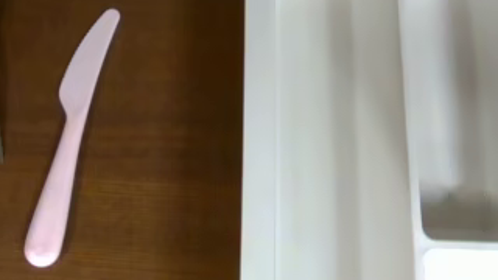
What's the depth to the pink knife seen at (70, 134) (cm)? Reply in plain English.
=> Depth: 30.9 cm.
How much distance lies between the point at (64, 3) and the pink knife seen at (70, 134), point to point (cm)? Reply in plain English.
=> Estimated: 9.4 cm.
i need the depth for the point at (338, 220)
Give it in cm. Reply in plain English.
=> It's 31.7 cm away.
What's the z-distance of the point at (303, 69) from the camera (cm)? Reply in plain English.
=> Roughly 34.1 cm.
